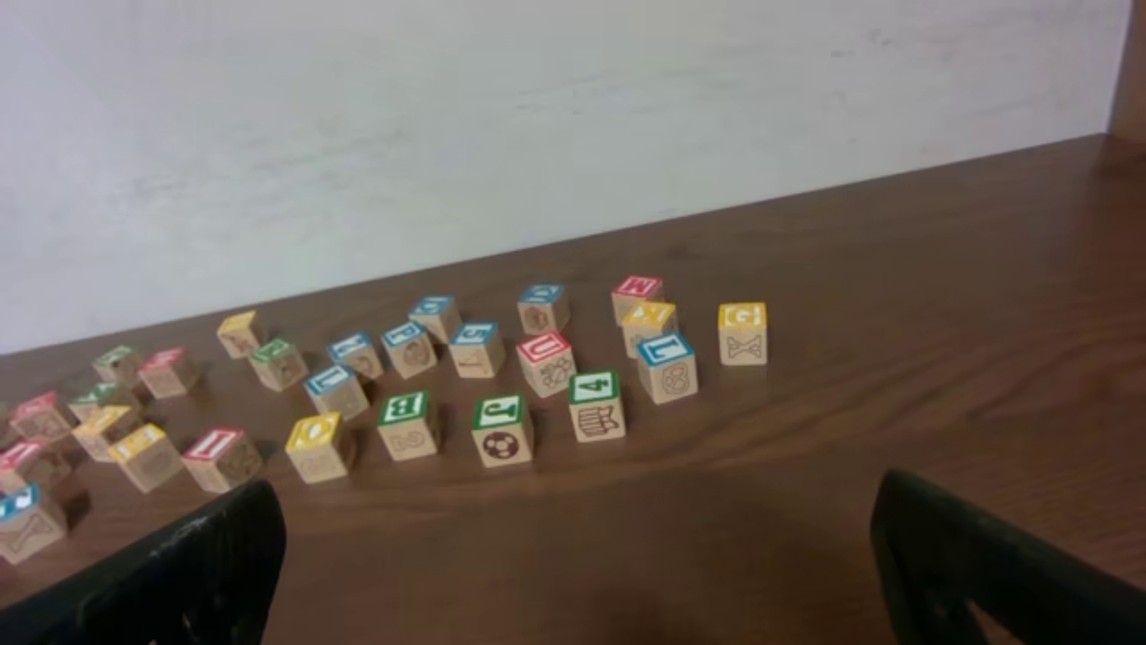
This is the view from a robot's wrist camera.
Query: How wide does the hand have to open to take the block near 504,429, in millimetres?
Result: 34 millimetres, roughly.
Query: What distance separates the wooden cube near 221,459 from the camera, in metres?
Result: Close to 0.366 metres.
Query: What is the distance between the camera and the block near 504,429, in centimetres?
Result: Roughly 33.7 centimetres from the viewpoint.
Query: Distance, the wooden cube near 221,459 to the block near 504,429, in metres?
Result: Straight line: 0.187 metres.
